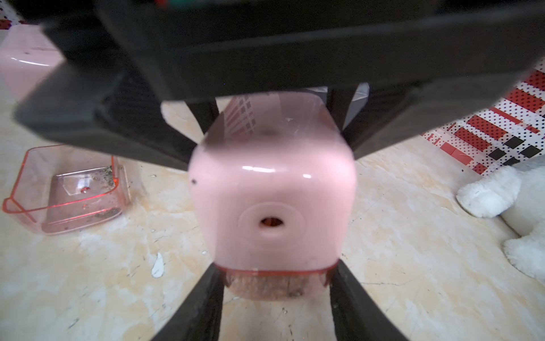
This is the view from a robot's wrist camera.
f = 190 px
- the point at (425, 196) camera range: 30.5 cm.
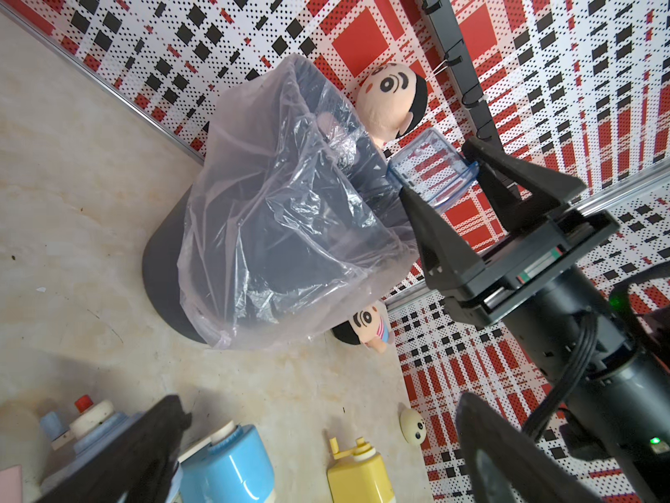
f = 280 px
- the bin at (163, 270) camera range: 30.9 cm.
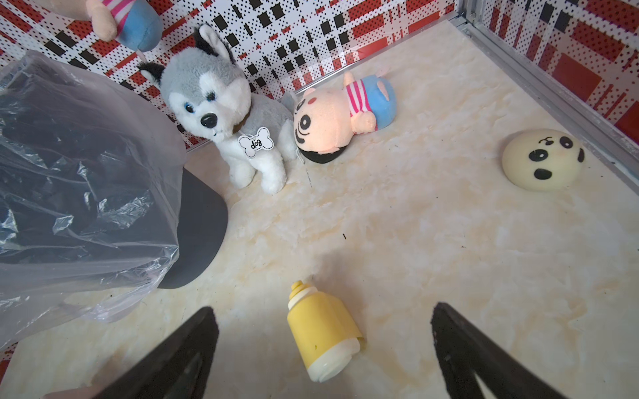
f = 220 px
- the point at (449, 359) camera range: 8.5 cm.
